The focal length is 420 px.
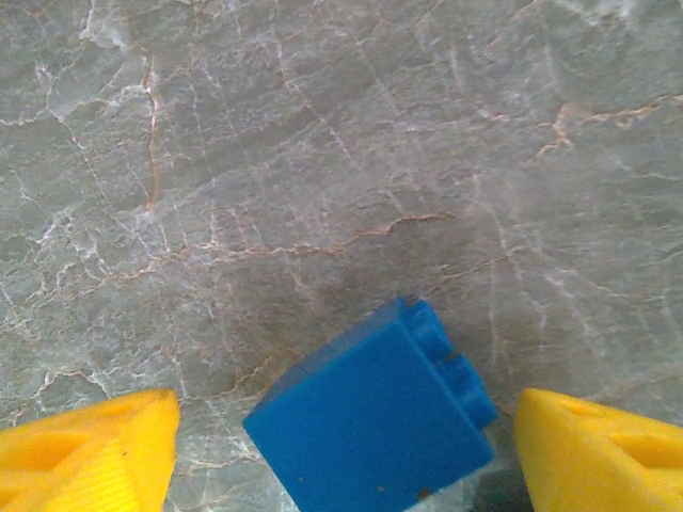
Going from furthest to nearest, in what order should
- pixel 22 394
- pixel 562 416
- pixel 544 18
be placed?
pixel 22 394, pixel 544 18, pixel 562 416

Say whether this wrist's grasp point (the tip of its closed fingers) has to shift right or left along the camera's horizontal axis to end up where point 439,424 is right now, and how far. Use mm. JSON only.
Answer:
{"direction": "right", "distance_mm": 17}

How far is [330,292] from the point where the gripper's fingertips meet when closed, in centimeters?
3.0

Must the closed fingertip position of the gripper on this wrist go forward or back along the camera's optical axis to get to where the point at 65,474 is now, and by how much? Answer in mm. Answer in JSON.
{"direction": "back", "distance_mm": 34}

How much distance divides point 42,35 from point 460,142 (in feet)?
0.402

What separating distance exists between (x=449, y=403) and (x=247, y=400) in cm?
6.2

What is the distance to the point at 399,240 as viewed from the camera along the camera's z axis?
0.108 meters

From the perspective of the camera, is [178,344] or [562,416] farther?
[178,344]

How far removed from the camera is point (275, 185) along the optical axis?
0.112 m

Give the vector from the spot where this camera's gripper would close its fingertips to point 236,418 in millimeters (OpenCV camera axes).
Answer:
(-31, 11, 23)

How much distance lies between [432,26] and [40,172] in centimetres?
11.8

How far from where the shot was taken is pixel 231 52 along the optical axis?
11.2 cm

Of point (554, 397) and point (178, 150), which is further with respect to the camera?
point (178, 150)

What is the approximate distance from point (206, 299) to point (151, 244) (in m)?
0.022

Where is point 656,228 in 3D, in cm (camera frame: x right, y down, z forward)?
(7.4, -0.6, 9.9)

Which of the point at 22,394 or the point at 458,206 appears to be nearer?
the point at 458,206

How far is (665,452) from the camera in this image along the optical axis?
0.228 feet

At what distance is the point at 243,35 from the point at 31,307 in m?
0.101

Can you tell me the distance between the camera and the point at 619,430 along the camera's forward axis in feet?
0.232

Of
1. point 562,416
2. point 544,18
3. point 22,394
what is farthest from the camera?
point 22,394

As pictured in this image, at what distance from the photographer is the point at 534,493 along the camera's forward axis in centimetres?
8.6

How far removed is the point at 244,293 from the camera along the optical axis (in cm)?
11.4

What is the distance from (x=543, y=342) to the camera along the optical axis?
0.104 metres

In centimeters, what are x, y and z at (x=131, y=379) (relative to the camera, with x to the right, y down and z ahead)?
(-6.2, 3.7, 12.1)

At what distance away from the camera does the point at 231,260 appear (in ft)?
0.376

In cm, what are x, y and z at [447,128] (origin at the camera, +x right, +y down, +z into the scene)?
(2.6, -3.1, 10.5)

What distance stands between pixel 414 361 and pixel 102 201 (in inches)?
3.90
